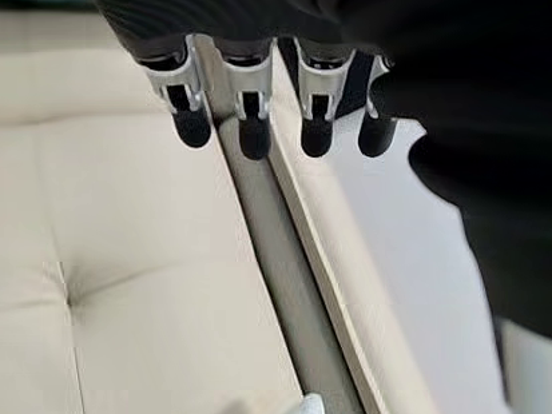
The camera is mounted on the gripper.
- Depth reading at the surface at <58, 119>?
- 53.9cm.
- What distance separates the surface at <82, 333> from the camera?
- 40.6cm.
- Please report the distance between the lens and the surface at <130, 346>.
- 40.8cm.
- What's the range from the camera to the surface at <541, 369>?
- 6.5cm.
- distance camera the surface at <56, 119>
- 53.9cm.
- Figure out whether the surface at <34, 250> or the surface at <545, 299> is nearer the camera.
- The surface at <545, 299>.
